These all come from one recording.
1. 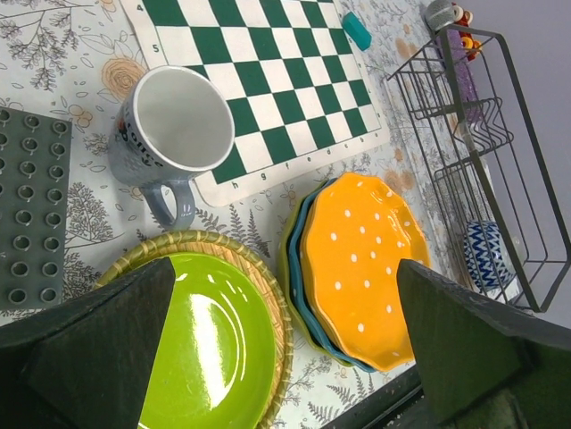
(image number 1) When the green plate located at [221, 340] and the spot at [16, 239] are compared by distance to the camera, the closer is the spot at [16, 239].
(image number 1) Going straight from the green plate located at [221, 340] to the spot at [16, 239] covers 15.8 centimetres.
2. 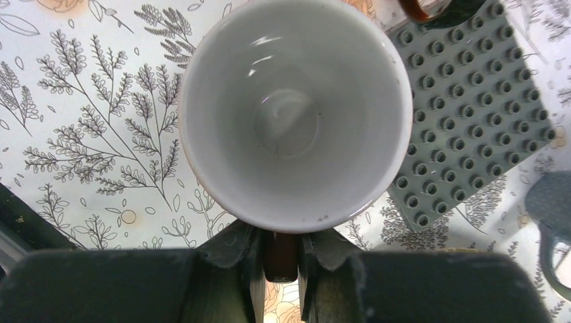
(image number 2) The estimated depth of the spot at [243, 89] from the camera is 11.2 centimetres.
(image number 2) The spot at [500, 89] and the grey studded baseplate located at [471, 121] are 2.8 centimetres apart.
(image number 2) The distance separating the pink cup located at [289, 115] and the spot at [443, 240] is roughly 16.2 centimetres.
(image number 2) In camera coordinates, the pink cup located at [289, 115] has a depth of 14.1 centimetres.
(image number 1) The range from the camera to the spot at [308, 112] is 44.9 centimetres.
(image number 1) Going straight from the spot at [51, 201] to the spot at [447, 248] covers 54.3 centimetres.
